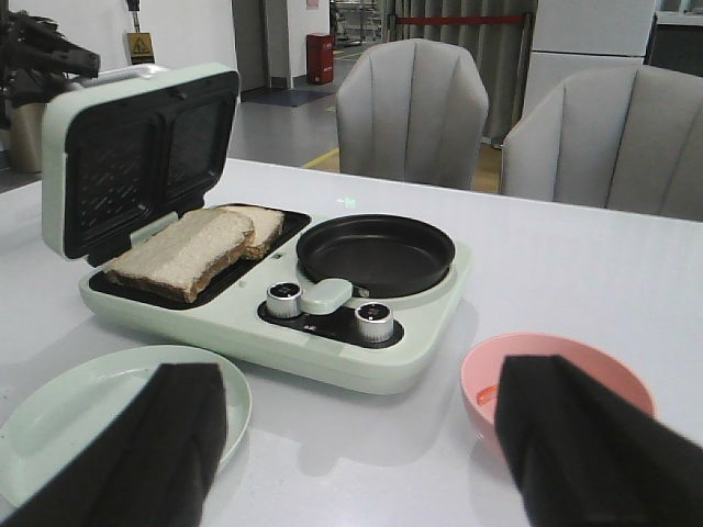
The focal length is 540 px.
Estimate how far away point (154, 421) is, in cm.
8.3
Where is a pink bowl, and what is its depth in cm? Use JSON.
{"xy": [481, 365], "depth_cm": 43.5}
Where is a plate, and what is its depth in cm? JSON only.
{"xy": [71, 408], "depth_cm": 44.9}
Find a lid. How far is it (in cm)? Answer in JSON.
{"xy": [135, 147], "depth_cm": 50.1}
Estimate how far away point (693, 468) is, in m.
0.067
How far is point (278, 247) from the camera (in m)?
0.605
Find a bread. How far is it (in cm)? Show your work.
Position in the image: (177, 262)
Edges: (140, 288), (249, 219)
Apparent span = √((249 − 140)² + (288 − 219)²) = 129 px
Physical span ≈ 13.3 cm
Distance from the camera = focal length × physical span / apparent span = 540 × 13.3 / 129 = 55.7 cm
